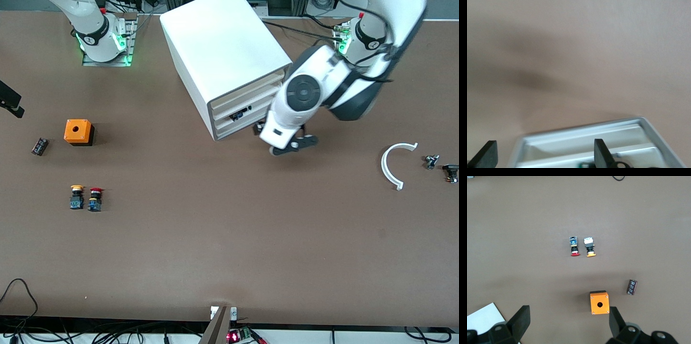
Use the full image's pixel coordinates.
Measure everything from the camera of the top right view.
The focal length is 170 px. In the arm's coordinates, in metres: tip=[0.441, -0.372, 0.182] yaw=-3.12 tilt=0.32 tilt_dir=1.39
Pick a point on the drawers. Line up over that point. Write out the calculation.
Drawers: pixel (545, 149)
Going straight down, the gripper lands at: (557, 75)
Gap right in the picture: about -0.030 m
Gap up in the picture: about -0.166 m
Picture right, in the arm's axes = (cos(yaw), sin(yaw)) = (cos(-3.12), sin(-3.12)) = (-1.000, -0.022)
Picture up, in the arm's axes = (-sin(yaw), cos(yaw)) = (0.022, -1.000)
Move = gap right * picture right + gap up * picture up = -0.030 * (-1.000, -0.022) + (-0.166) * (0.022, -1.000) = (0.026, 0.167) m
New position = tip + move = (0.441, -0.372) + (0.026, 0.167) = (0.467, -0.205) m
Distance to move = sqrt(0.026^2 + 0.167^2) = 0.169 m
Lined up before the move (within 0.02 m)? 0.169 >= 0.02, so no
